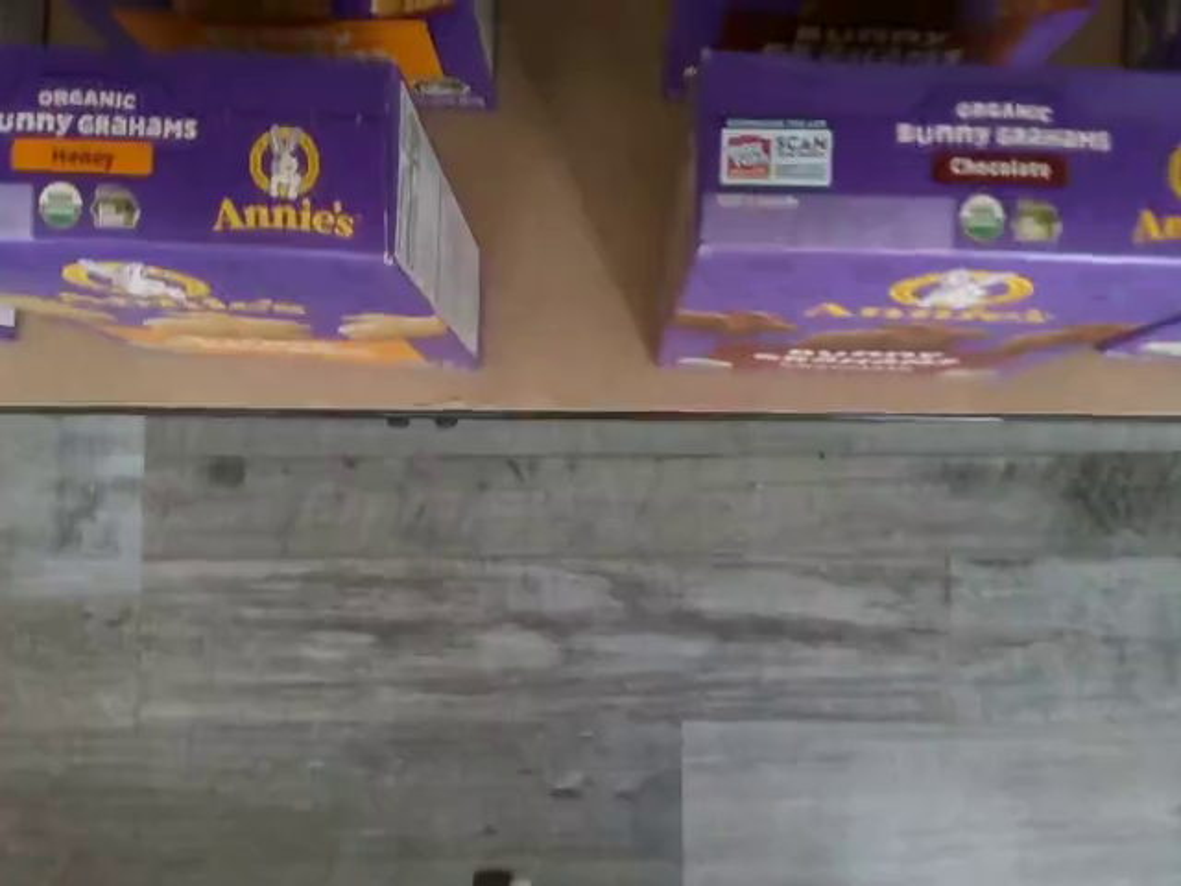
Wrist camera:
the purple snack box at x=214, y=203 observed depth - 25 cm.
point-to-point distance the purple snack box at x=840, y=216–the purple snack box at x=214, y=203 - 14 cm.
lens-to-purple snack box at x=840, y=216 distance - 25 cm.
